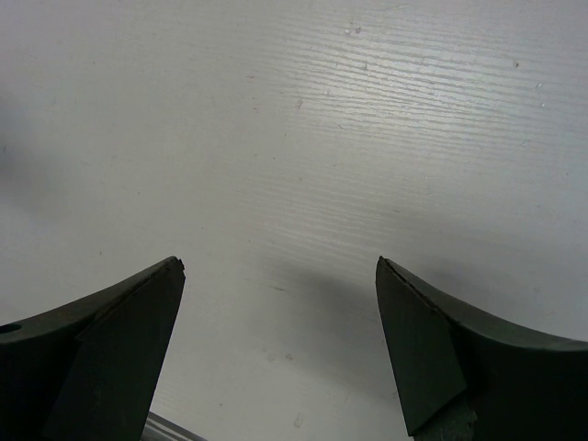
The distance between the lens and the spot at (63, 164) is 12.5 in.
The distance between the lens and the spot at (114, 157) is 11.7 in.
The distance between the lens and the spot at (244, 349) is 11.1 in.
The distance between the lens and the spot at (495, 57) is 7.7 in.
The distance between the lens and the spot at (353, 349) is 9.8 in.
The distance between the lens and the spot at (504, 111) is 7.8 in.
